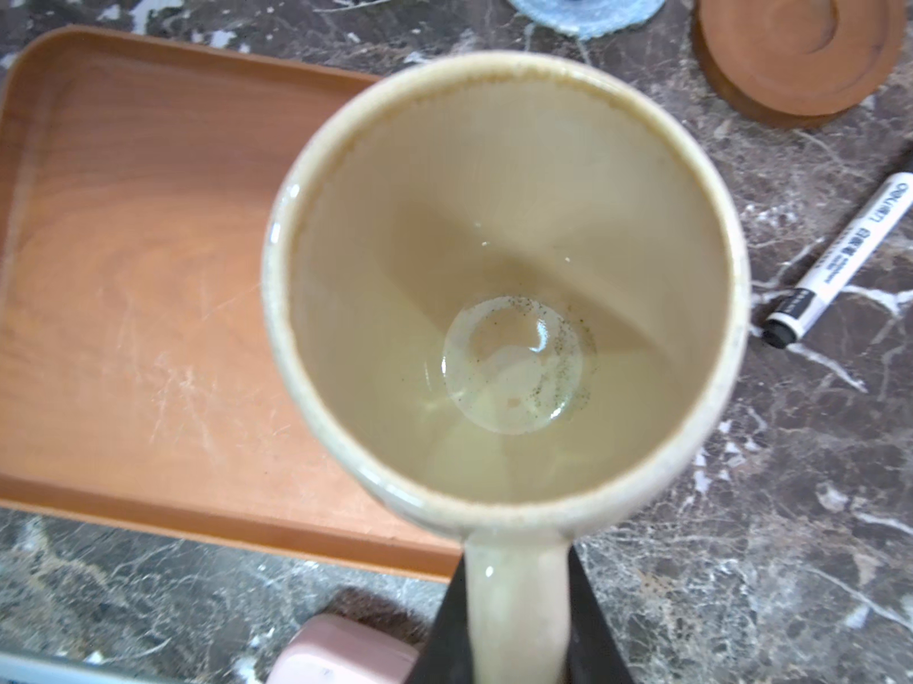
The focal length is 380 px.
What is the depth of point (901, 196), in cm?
19.3
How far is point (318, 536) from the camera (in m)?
0.19
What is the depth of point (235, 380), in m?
0.19
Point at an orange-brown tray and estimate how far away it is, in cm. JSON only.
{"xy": [140, 426], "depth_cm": 19.2}
